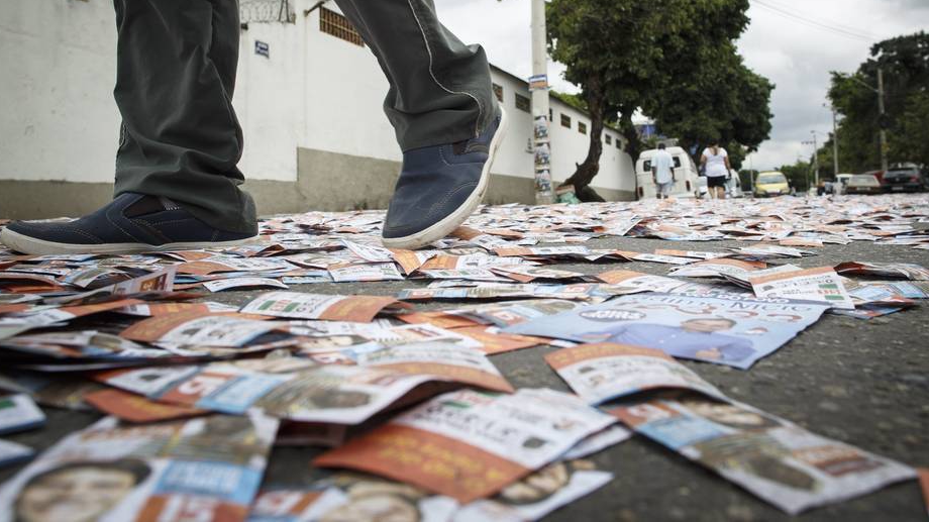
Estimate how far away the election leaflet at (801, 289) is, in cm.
117.5
